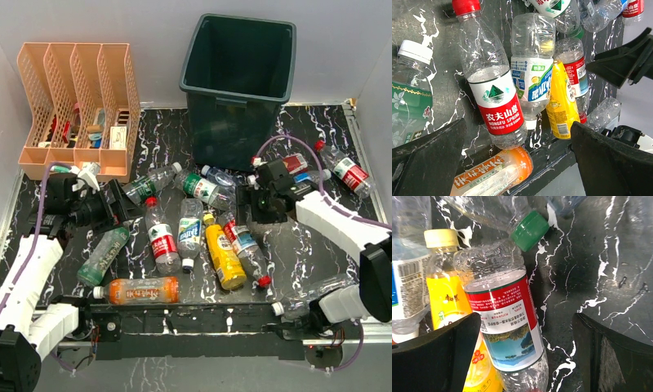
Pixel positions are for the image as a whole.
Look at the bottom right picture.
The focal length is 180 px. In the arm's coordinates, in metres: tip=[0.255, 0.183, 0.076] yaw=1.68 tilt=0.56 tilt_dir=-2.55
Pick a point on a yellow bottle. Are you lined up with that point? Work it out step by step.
Yellow bottle: at (447, 298)
Spot straight below the gripper: (534, 302)
Offset right in the image ~ -0.085 m
Offset up in the image ~ 0.002 m
Image right, in the arm's axes = (cos(yaw), sin(yaw)) = (cos(1.68), sin(1.68)) = (-0.109, 0.994)
Image up, in the arm's axes = (-sin(yaw), cos(yaw)) = (-0.994, -0.109)
Move = offset right * image right + offset up * image up = -0.085 * (-0.109, 0.994) + 0.002 * (-0.994, -0.109) = (0.007, -0.085) m
Target = tip + move = (0.255, 0.183) + (0.007, -0.085) = (0.262, 0.098) m
Distance to move = sqrt(0.007**2 + (-0.085)**2) = 0.085 m
Lined up (within 0.02 m)? 0.085 >= 0.02, so no
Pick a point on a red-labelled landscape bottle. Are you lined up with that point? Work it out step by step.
Red-labelled landscape bottle: at (505, 318)
Spot straight below the gripper: (534, 302)
Offset right in the image ~ -0.020 m
Offset up in the image ~ -0.007 m
Image right, in the arm's axes = (cos(yaw), sin(yaw)) = (cos(1.68), sin(1.68)) = (-0.109, 0.994)
Image up, in the arm's axes = (-sin(yaw), cos(yaw)) = (-0.994, -0.109)
Move = offset right * image right + offset up * image up = -0.020 * (-0.109, 0.994) + (-0.007) * (-0.994, -0.109) = (0.009, -0.019) m
Target = tip + move = (0.255, 0.183) + (0.009, -0.019) = (0.264, 0.164) m
Distance to move = sqrt(0.009**2 + (-0.019)**2) = 0.021 m
Lined up (within 0.02 m)? 0.021 >= 0.02, so no
